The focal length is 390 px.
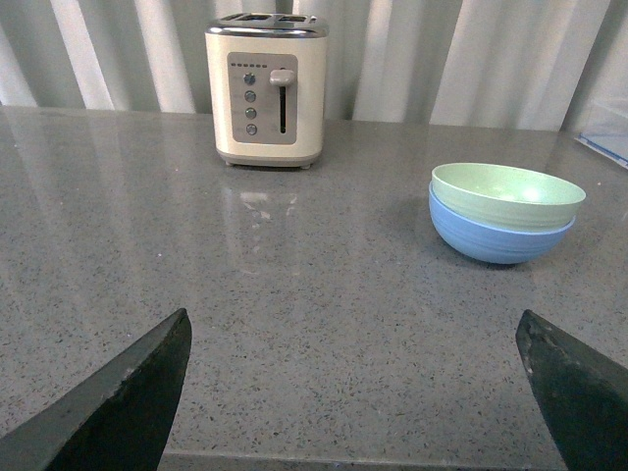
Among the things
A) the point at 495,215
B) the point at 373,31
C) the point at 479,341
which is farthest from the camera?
the point at 373,31

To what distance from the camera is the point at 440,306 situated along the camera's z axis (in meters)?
0.329

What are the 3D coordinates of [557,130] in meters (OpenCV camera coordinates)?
(0.499, -0.226, 0.794)

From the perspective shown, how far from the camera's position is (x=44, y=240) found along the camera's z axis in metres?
0.389

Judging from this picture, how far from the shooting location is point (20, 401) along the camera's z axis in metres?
0.241

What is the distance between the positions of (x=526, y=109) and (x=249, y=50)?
0.600m

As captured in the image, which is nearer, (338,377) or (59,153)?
(338,377)

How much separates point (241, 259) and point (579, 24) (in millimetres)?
741

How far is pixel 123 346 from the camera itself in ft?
0.918

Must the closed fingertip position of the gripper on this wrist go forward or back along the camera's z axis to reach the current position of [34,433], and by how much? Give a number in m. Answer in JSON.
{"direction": "back", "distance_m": 0.041}

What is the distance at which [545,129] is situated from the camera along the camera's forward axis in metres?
0.791

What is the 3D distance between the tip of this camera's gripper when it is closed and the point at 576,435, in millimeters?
54

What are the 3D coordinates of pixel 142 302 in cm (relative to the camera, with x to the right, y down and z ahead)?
(-14.0, 5.0, 31.9)

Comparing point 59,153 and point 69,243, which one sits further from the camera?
point 59,153

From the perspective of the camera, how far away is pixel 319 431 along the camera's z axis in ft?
0.762

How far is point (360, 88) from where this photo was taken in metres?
0.750

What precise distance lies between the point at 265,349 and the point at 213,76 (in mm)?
359

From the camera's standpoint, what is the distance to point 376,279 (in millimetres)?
356

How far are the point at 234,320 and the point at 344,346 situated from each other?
8.9 cm

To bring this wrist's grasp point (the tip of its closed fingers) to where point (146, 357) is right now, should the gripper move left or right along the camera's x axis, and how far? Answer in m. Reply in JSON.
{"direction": "left", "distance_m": 0.042}

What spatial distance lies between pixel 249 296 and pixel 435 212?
193 millimetres

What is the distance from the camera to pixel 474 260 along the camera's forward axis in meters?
0.385

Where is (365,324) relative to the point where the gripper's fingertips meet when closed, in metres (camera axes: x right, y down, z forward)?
(0.032, 0.044, 0.206)

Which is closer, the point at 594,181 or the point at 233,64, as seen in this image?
the point at 233,64

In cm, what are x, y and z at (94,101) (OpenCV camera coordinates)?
(-44.4, -28.3, 78.6)

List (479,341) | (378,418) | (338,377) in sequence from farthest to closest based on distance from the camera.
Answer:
(479,341) → (338,377) → (378,418)

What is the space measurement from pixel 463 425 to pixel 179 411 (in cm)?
17.5
